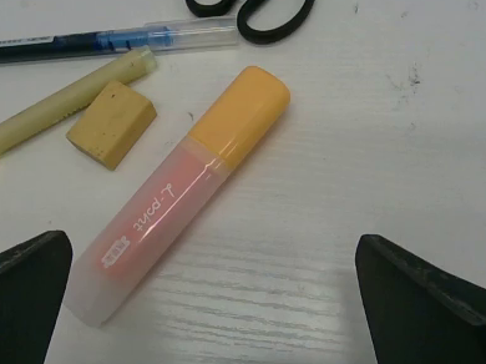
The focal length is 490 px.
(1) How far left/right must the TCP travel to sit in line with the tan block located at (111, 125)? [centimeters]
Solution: Should be 4.4 cm to the left.
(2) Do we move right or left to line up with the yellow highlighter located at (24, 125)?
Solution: Left.
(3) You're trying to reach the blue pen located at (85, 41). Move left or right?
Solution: Easy: left.
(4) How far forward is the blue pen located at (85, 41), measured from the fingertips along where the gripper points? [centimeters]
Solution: 11.0 cm.
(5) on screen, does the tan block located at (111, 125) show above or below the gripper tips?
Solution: The tan block located at (111, 125) appears above the gripper tips in the photo.
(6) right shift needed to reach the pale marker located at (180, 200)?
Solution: No
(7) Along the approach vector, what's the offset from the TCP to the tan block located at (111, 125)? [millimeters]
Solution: I'd say 65 mm.
